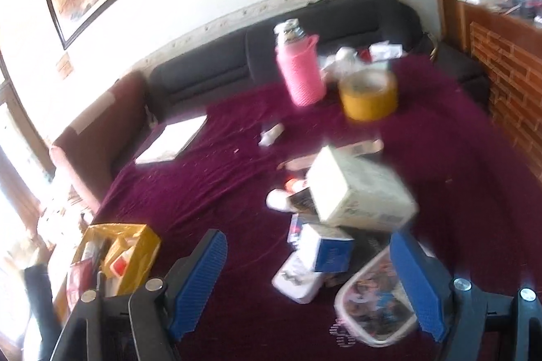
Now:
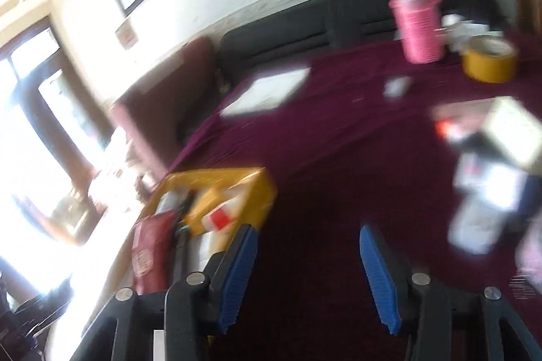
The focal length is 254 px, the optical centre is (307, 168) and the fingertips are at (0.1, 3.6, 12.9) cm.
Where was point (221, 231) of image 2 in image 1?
[121, 277]
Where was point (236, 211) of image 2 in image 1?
[129, 262]
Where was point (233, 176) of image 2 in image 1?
[130, 230]
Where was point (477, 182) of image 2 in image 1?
[296, 239]
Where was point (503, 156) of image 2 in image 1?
[317, 213]
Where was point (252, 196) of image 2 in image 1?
[141, 248]
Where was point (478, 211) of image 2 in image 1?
[294, 266]
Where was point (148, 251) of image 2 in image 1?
[76, 292]
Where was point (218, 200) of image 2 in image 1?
[121, 250]
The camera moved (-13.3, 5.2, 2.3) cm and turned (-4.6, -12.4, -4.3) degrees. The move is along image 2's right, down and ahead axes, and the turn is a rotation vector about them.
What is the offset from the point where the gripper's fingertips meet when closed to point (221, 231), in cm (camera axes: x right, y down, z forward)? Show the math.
Match in image 1: (121, 277)
Lens distortion: too large to triangulate
Estimated depth: about 30.0 cm
Right of the camera: about -10.9 cm
Down from the camera: about 7.9 cm
Offset = (right, down, depth) - fingertips = (-10.9, 7.9, 30.0) - (0.1, 3.6, 12.9) = (-11.0, 4.3, 17.1) cm
Between the fingers? no
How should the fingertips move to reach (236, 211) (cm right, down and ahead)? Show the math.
Match in image 1: (129, 262)
Lens distortion: too large to triangulate
Estimated depth: about 29.1 cm
Right of the camera: about -8.5 cm
Down from the camera: about 5.2 cm
Offset = (right, down, depth) - fingertips = (-8.5, 5.2, 29.1) - (0.1, 3.6, 12.9) = (-8.6, 1.6, 16.2) cm
Between the fingers? no
